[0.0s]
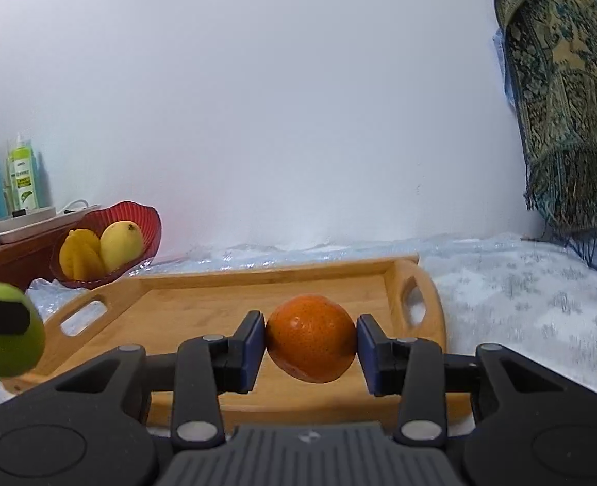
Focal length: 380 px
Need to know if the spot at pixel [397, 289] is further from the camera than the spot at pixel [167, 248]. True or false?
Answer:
false
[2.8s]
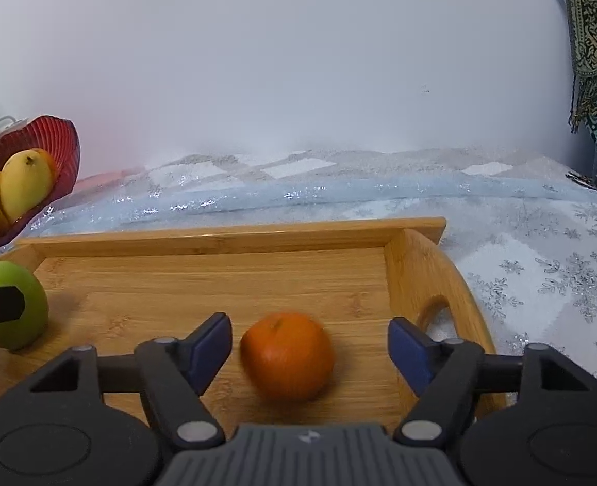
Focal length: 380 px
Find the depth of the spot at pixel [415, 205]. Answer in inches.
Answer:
13.1 inches
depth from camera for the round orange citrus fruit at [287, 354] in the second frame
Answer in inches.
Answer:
6.0 inches
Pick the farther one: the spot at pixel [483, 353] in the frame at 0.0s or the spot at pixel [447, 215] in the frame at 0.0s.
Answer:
the spot at pixel [447, 215] in the frame at 0.0s
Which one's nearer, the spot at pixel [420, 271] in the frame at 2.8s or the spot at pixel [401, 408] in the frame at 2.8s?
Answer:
the spot at pixel [401, 408] in the frame at 2.8s
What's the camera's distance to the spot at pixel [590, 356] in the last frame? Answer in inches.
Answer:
6.4 inches
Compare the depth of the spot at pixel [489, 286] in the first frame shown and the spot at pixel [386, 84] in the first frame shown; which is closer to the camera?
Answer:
the spot at pixel [489, 286] in the first frame shown
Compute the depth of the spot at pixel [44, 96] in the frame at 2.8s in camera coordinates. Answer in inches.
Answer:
22.4 inches
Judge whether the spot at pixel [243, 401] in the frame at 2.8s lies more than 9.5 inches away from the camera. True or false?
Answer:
false
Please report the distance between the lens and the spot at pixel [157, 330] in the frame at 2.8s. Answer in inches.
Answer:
8.6 inches
